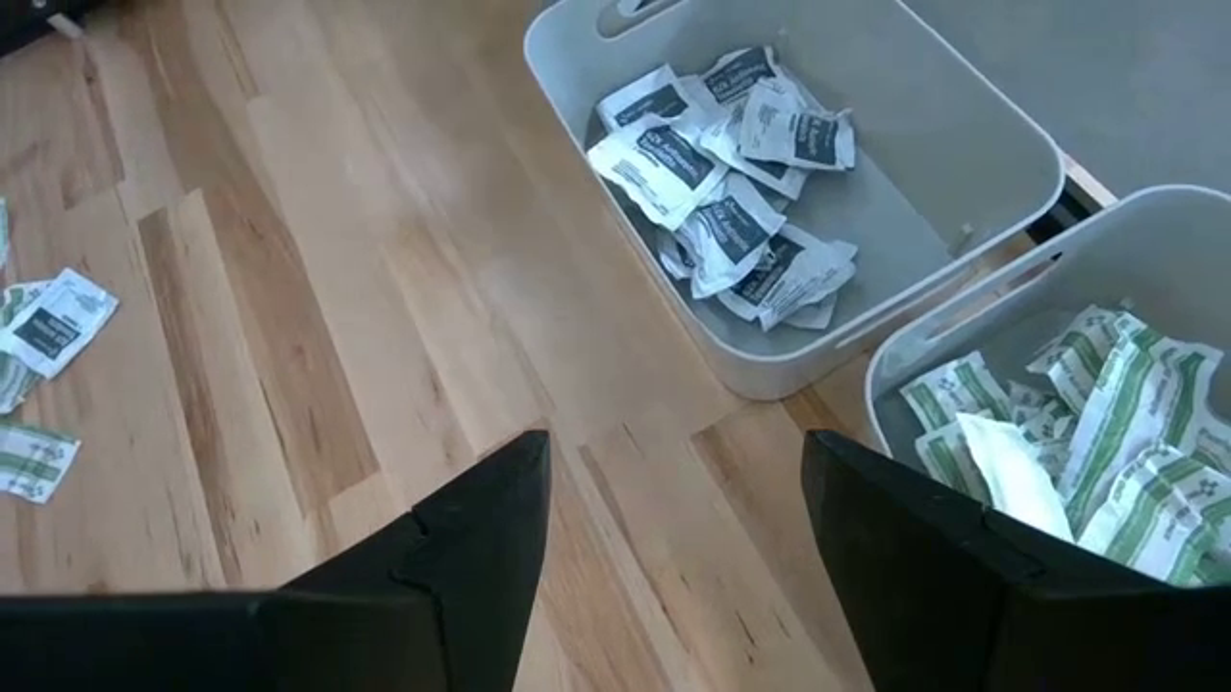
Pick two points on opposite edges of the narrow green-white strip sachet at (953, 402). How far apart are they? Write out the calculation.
Physical span ~ 3.2 cm
Endpoints: (920, 419), (994, 382)
Span in pixels = sqrt((994 - 920)**2 + (419 - 382)**2) = 83 px
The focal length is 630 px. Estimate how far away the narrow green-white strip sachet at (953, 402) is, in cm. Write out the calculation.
Distance from the camera = focal length * physical span / span in pixels = 630 * 3.2 / 83 = 24.3 cm
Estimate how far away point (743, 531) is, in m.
0.264
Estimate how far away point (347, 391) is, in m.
0.318
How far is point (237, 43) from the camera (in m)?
0.429
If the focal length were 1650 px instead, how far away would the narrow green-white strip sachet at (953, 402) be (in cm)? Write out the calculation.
Distance from the camera = focal length * physical span / span in pixels = 1650 * 3.2 / 83 = 63.6 cm
